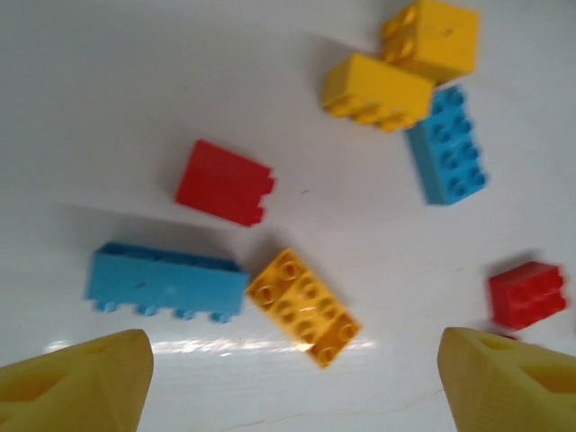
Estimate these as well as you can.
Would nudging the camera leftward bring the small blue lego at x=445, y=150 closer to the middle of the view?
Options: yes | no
no
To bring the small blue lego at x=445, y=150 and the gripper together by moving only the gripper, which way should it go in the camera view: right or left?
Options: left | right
right
